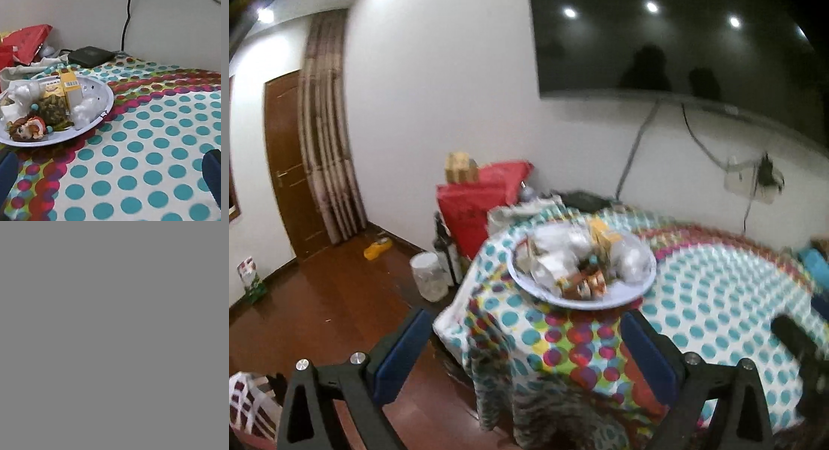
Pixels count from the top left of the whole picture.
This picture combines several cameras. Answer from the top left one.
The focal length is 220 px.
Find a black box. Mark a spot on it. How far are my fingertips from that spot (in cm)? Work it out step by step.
Where the fingertips would meet: pixel (111, 148), depth ≈ 12.9 cm
Black box: pixel (91, 54), depth ≈ 64.5 cm
Ahead = object depth - fingertip depth = 64.5 - 12.9 = 51.6 cm
Right of the fingertips ≈ -5.6 cm
Down from the fingertips ≈ -13.5 cm
Distance = sqrt(ahead^2 + right^2 + down^2) = sqrt(51.6^2 + (-5.6)^2 + (-13.5)^2) = 53.6 cm
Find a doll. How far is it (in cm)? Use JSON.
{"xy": [27, 127], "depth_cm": 32.3}
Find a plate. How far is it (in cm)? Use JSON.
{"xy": [106, 95], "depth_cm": 43.2}
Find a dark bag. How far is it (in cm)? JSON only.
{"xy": [54, 110], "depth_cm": 36.5}
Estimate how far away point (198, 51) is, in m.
0.535
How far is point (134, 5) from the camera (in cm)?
57.9
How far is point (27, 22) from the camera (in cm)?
84.6
